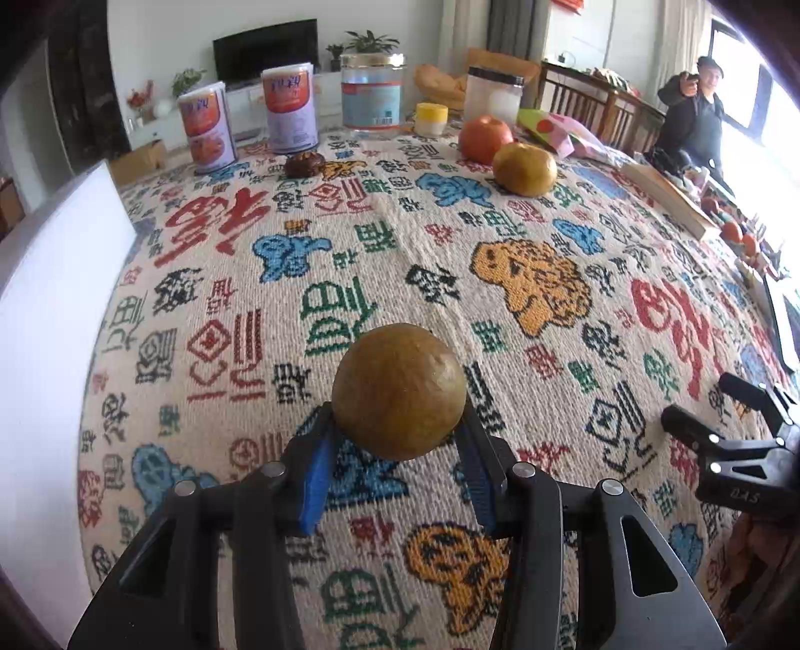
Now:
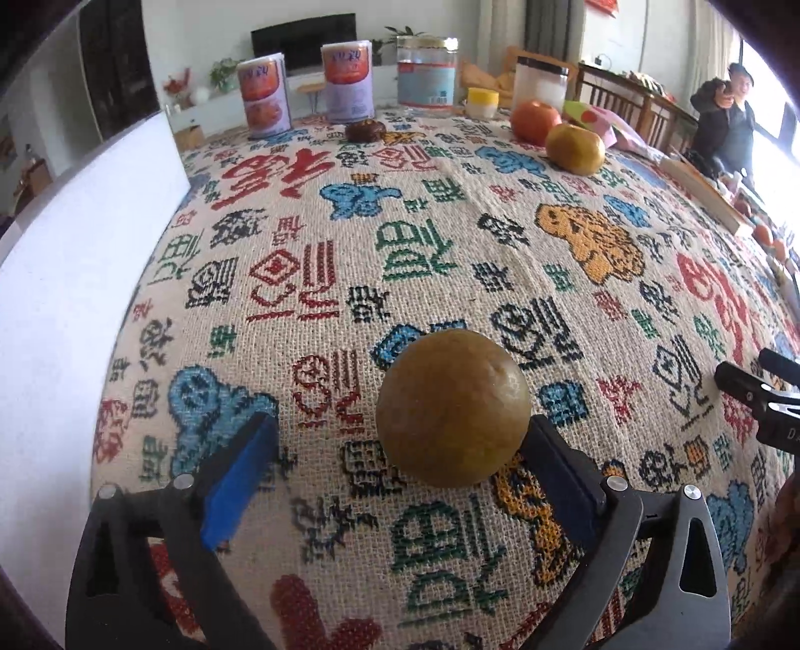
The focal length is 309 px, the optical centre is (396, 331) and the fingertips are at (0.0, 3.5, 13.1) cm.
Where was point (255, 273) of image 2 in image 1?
[192, 348]
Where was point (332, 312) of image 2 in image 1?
[259, 393]
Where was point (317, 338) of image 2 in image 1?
[247, 420]
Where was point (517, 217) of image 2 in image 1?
[450, 264]
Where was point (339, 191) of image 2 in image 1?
[271, 245]
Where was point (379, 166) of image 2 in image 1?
[314, 209]
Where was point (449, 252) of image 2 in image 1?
[373, 317]
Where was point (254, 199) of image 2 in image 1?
[192, 256]
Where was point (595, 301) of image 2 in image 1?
[526, 358]
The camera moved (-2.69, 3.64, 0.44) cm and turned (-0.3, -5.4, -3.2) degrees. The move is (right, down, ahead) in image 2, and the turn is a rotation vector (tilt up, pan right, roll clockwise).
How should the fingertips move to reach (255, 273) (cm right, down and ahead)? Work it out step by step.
Same point in image 1: (192, 348)
Lens distortion: too large to triangulate
Depth by eye ≈ 16.4 cm
Right of the camera ≈ -8.2 cm
Down from the camera ≈ -3.3 cm
Offset = (right, down, depth) − fingertips = (-8.2, -3.3, 16.4) − (0.0, 3.5, 13.1) = (-8.2, -6.8, 3.3) cm
Between the fingers? no
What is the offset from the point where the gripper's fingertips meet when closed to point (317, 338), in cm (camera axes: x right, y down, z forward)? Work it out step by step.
Same point in image 1: (247, 420)
Lens distortion: too large to triangulate
Depth by eye ≈ 13.7 cm
Right of the camera = (x − centre x) × depth ÷ focal length = (317 − 396) × 13.7 ÷ 309 = -3.5 cm
Down from the camera = (y − centre y) × depth ÷ focal length = (338 − 331) × 13.7 ÷ 309 = 0.3 cm
Offset = (right, down, depth) − fingertips = (-3.5, 0.3, 13.7) − (0.0, 3.5, 13.1) = (-3.5, -3.2, 0.6) cm
Between the fingers? no
